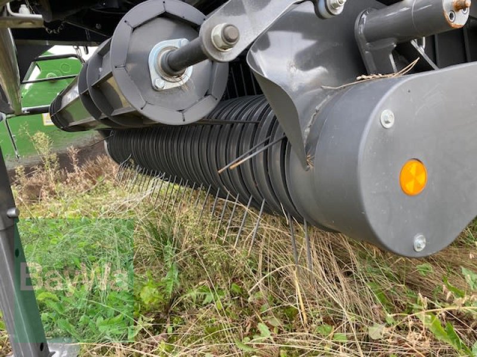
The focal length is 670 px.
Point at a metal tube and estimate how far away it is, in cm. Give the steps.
Location: (183, 57)
Edges: (162, 68), (201, 47)
Apparent span = sqrt((201 - 162)^2 + (68 - 47)^2) = 44 px
Physical span ≈ 8.3 cm
Distance from the camera = focal length * physical span / apparent span = 670 * 8.3 / 44 = 126.4 cm
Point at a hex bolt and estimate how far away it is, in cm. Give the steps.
Location: (225, 36)
Edges: (212, 41), (238, 31)
Apparent span = sqrt((238 - 212)^2 + (41 - 31)^2) = 28 px
Physical span ≈ 4.8 cm
Distance from the camera = focal length * physical span / apparent span = 670 * 4.8 / 28 = 114.9 cm
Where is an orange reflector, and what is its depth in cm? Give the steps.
Location: (413, 177)
Edges: (411, 195), (415, 159)
Apparent span = sqrt((415 - 411)^2 + (195 - 159)^2) = 36 px
Physical span ≈ 6.6 cm
Distance from the camera = focal length * physical span / apparent span = 670 * 6.6 / 36 = 122.8 cm
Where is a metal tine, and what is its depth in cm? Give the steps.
Location: (256, 153)
Edges: (229, 168), (285, 136)
Apparent span = sqrt((285 - 229)^2 + (168 - 136)^2) = 64 px
Physical span ≈ 13.2 cm
Distance from the camera = focal length * physical span / apparent span = 670 * 13.2 / 64 = 138.2 cm
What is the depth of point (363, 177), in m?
1.17
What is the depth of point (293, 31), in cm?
135.6
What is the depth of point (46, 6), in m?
1.86
